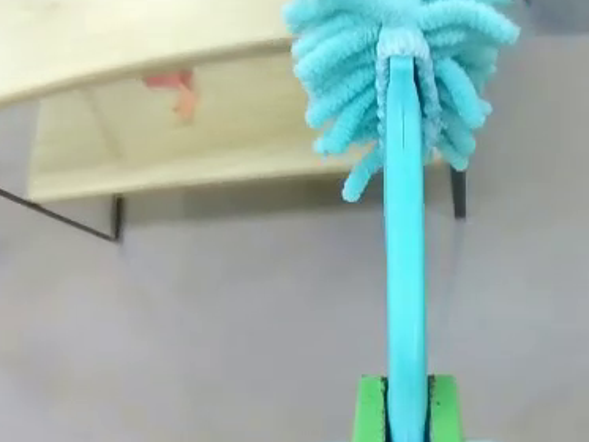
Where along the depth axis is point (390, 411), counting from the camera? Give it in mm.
Close to 121 millimeters.
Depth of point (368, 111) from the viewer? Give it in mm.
The camera is 152 millimeters from point (368, 111).
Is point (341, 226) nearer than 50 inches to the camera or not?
Yes
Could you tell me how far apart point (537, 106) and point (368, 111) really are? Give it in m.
approx 0.481 meters
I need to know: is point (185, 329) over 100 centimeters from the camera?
No
